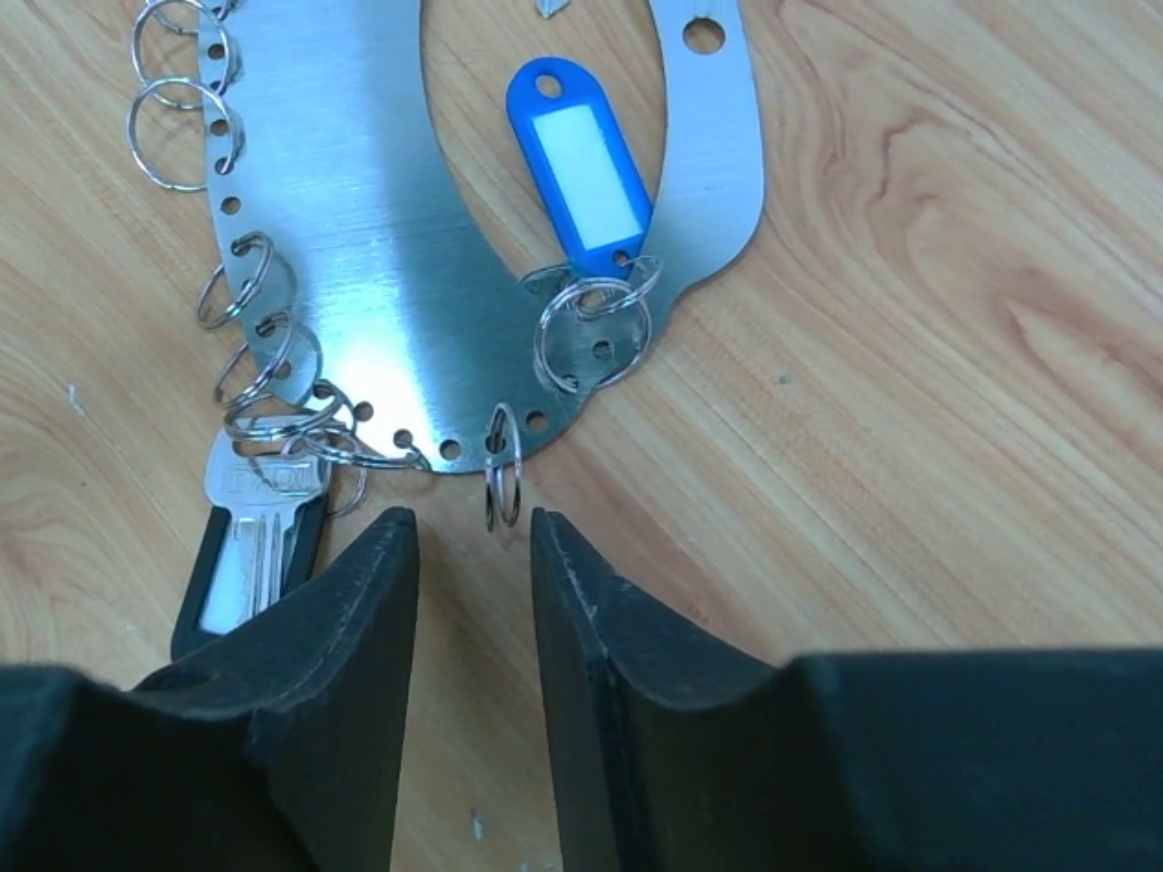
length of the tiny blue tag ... 5 centimeters
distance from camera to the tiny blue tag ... 16 centimeters
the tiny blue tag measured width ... 2 centimeters
